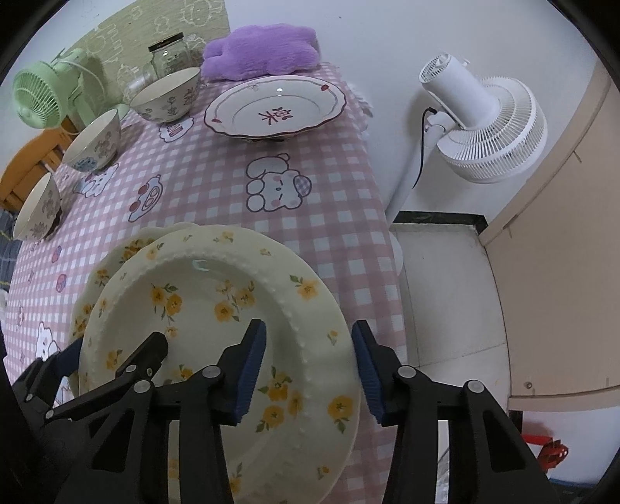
**When you look at this picture and think about how far things are from the camera, which would you say is nearer, the point at x=330, y=238 or the point at x=277, y=325?**
the point at x=277, y=325

**depth of the point at x=425, y=195**
0.848 m

**I need to know: is the point at x=328, y=371 over 0.18 m from the camera?**
nope

**Please identify which of the point at x=139, y=168 and the point at x=240, y=326 is nearest the camera.**
the point at x=240, y=326

